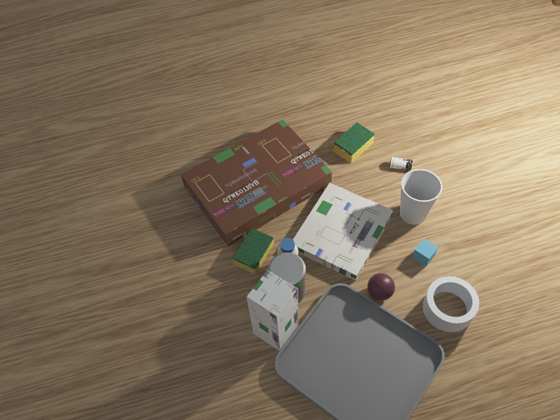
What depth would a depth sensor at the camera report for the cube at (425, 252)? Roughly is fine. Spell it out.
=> One hundred twenty-four centimetres
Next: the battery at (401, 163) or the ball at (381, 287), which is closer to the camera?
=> The ball
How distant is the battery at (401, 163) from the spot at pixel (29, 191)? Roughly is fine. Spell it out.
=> Ninety-two centimetres
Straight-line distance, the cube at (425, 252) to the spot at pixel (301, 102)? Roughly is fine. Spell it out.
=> Fifty-four centimetres
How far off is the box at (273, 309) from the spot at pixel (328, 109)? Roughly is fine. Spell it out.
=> Sixty-eight centimetres
